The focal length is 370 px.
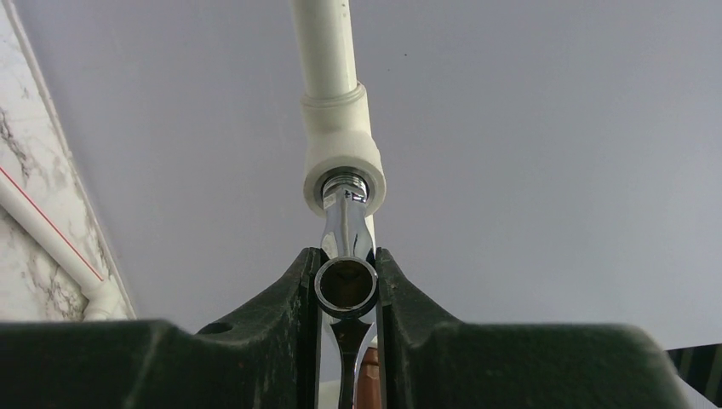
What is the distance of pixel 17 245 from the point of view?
414mm

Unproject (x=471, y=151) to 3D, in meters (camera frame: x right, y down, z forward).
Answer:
(0.164, -0.084, 0.560)

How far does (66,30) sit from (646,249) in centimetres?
94.3

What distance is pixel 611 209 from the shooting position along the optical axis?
23.66 inches

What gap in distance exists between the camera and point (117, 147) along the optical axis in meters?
0.532

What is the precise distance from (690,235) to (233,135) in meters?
0.767

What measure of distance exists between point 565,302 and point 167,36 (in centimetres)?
76.5

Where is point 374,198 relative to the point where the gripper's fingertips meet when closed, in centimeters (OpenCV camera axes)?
(1.0, -2.3, 1.7)

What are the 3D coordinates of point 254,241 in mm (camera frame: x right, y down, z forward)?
(-175, 56, 592)

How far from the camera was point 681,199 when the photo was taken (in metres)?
0.599

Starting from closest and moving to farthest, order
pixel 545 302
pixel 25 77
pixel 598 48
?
pixel 25 77, pixel 598 48, pixel 545 302

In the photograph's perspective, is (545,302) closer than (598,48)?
No

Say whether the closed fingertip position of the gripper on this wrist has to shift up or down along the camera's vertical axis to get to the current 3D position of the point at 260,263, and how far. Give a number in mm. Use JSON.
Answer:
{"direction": "down", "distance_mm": 75}

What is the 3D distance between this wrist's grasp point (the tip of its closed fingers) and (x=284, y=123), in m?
0.427

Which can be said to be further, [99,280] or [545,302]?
[545,302]

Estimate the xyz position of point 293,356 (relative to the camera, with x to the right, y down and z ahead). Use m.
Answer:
(-0.014, 0.030, 0.073)

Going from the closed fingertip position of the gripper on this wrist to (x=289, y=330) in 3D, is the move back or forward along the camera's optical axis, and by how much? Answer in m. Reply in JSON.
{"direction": "back", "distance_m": 0.081}

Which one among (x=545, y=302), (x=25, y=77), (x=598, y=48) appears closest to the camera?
(x=25, y=77)

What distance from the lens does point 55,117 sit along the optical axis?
50.7cm

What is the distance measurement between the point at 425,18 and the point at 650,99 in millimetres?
359

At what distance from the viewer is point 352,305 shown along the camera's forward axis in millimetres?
113

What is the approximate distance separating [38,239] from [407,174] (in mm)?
480

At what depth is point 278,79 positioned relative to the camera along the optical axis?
0.518m

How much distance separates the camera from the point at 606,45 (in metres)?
0.517

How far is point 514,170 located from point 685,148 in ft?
0.889

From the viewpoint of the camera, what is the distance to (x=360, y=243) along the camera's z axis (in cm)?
13.3

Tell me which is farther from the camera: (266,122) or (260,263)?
(260,263)
